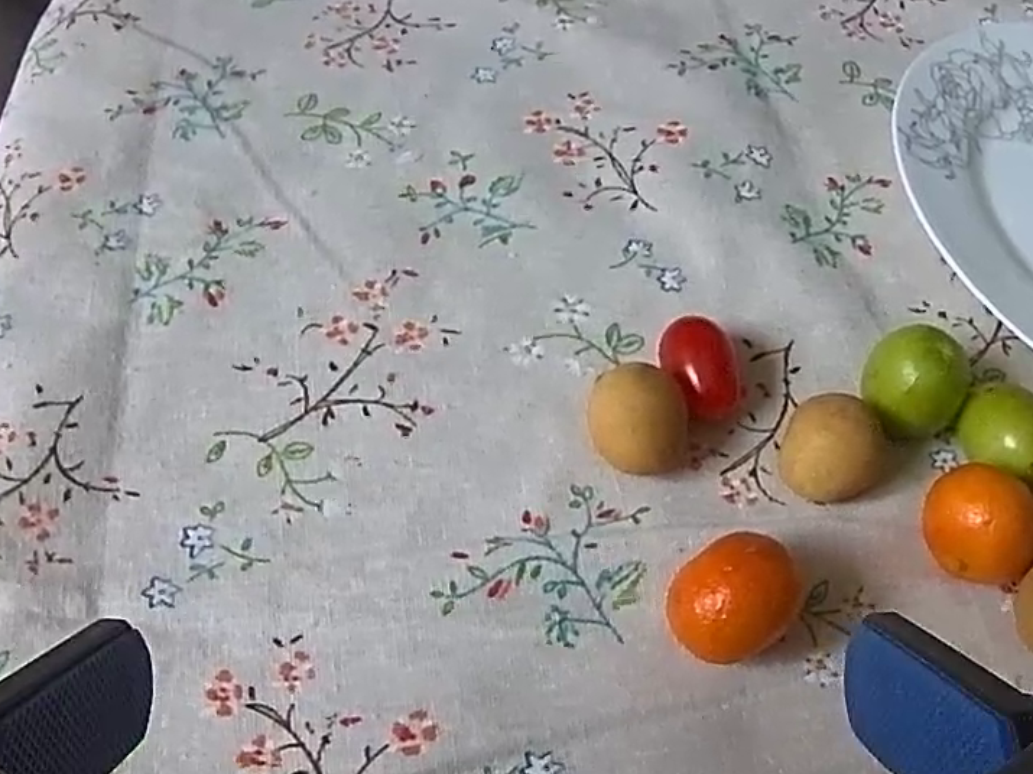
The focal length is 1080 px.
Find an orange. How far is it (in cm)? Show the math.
Location: (734, 598)
Edge pixels: (676, 640), (790, 556)
Span in the image = sqrt((790 - 676)^2 + (640 - 556)^2) = 142 px
Real span ≈ 3.2 cm
Depth = focal length * real span / span in the image = 1080 * 3.2 / 142 = 24.3 cm
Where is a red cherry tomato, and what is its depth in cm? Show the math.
Location: (695, 351)
Edge pixels: (676, 321), (734, 412)
Span in the image = sqrt((734 - 676)^2 + (412 - 321)^2) = 108 px
Real span ≈ 3.0 cm
Depth = focal length * real span / span in the image = 1080 * 3.0 / 108 = 30.0 cm
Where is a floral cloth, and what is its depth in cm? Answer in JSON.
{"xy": [325, 208], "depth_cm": 33.7}
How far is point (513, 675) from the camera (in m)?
0.247
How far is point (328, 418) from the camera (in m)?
0.290
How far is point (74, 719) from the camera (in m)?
0.113
